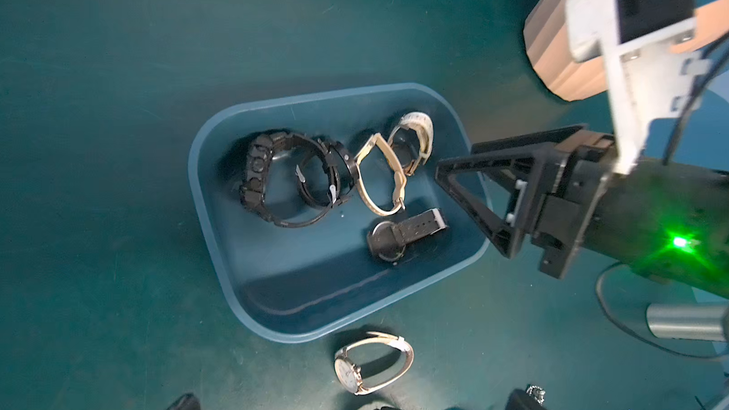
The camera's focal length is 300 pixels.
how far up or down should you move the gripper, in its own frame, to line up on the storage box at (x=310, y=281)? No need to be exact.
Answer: 0.08 m down
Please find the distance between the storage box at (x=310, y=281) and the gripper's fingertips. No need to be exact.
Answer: 0.18 m
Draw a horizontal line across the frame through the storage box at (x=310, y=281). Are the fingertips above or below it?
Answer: below
